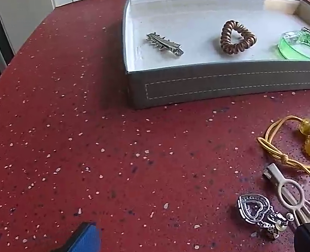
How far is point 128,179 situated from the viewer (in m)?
0.150

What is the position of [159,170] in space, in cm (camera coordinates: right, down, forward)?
(0.3, 2.9, 15.1)

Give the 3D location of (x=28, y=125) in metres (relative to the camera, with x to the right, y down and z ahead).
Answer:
(-0.122, -0.004, 0.203)

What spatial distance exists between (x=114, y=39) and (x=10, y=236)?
0.820ft

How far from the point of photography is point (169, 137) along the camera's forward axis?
0.555 feet

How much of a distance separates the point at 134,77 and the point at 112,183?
7.5cm

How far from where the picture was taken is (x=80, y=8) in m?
0.416

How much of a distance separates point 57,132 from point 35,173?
4.1cm

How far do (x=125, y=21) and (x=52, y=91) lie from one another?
0.349 feet

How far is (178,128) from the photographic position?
0.174 meters

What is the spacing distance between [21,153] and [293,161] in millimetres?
213

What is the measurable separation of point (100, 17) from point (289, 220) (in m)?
0.385

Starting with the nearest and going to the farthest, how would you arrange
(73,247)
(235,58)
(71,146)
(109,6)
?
(73,247)
(71,146)
(235,58)
(109,6)

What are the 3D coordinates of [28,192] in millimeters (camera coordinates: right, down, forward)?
(-97, 45, 154)

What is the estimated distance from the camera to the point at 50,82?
9.61 inches

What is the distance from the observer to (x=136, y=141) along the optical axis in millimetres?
170

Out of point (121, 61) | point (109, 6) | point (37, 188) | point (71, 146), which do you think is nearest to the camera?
point (37, 188)

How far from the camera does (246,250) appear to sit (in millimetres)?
109

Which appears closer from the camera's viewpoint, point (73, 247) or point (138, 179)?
point (73, 247)

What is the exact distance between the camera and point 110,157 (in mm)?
164

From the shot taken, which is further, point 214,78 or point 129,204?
point 214,78

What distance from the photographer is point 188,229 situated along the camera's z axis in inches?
4.83
